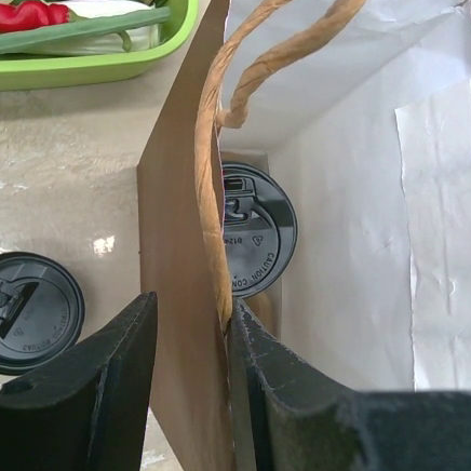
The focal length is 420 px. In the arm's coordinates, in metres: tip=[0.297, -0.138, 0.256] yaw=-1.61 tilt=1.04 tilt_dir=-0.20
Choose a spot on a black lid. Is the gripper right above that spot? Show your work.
Black lid: pixel (16, 305)
Spot straight below the gripper: (129, 306)
Gap right in the picture ~ -0.089 m
Gap up in the picture ~ 0.000 m
Picture right, in the arm's axes = (cos(yaw), sin(yaw)) = (cos(-1.61), sin(-1.61)) = (-0.039, -0.999)
Picture up, in the arm's axes = (-sin(yaw), cos(yaw)) = (0.999, -0.039)
Move = gap right * picture right + gap up * picture up = -0.089 * (-0.039, -0.999) + 0.000 * (0.999, -0.039) = (0.003, 0.089) m
New position = tip + move = (0.297, -0.138) + (0.003, 0.089) = (0.300, -0.049) m
Distance to move = sqrt(0.003**2 + 0.089**2) = 0.089 m
Lined up (within 0.02 m)? 0.089 >= 0.02, so no
